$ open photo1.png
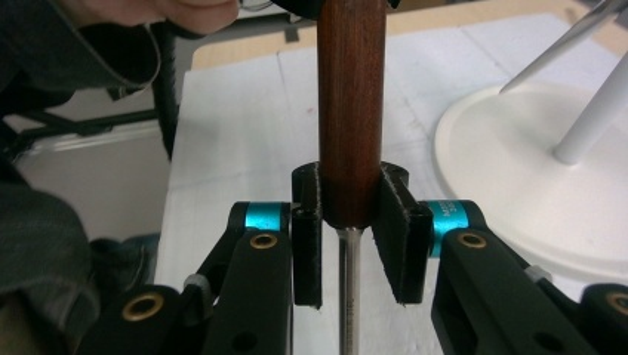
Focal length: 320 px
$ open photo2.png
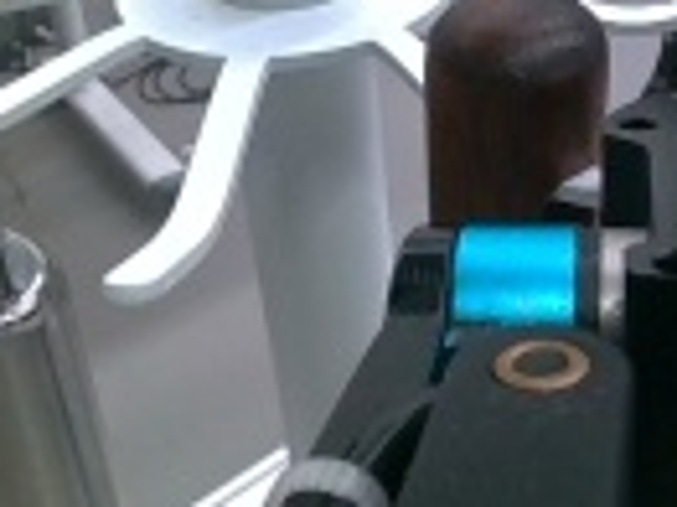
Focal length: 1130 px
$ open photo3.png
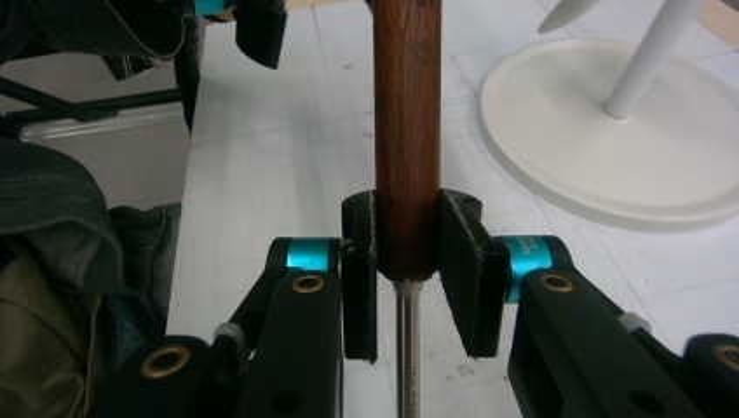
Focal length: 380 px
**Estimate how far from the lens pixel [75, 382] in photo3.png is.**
About 24 cm from the camera.

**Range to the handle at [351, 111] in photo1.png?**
Around 8 cm.

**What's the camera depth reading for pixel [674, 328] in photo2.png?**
Roughly 8 cm from the viewpoint.

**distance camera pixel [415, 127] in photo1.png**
32 cm from the camera.

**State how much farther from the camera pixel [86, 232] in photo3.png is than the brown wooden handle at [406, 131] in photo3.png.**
Just about 19 cm.

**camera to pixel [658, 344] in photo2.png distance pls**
I'd say 8 cm.

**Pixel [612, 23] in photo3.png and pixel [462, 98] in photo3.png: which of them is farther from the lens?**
Pixel [612, 23] in photo3.png is further away.

